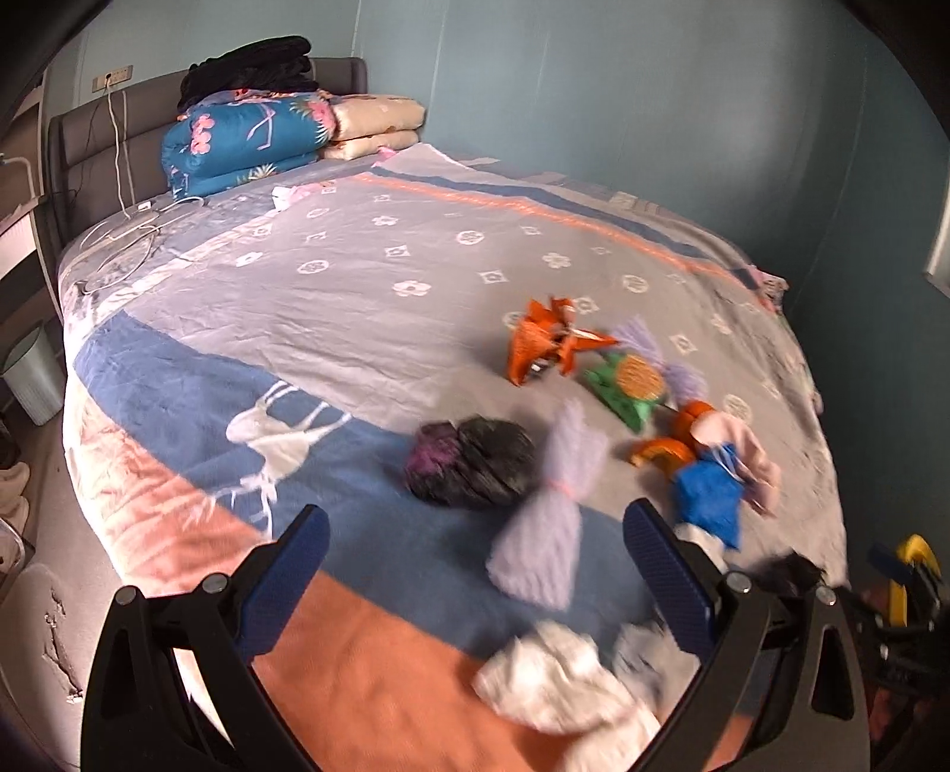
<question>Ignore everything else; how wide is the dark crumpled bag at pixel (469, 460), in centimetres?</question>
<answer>About 8.0 cm, judging by the image.</answer>
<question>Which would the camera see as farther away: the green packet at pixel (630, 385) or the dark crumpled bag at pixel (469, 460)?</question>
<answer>The more distant is the green packet.</answer>
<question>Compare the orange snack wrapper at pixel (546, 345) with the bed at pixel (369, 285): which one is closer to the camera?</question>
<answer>I'd say the orange snack wrapper.</answer>
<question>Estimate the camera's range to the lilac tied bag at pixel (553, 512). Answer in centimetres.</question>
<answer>About 20.9 cm.</answer>
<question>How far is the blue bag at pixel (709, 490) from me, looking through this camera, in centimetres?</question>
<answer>That's 24.0 cm.</answer>
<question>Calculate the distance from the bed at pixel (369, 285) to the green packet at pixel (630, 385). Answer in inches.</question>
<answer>13.4 in</answer>
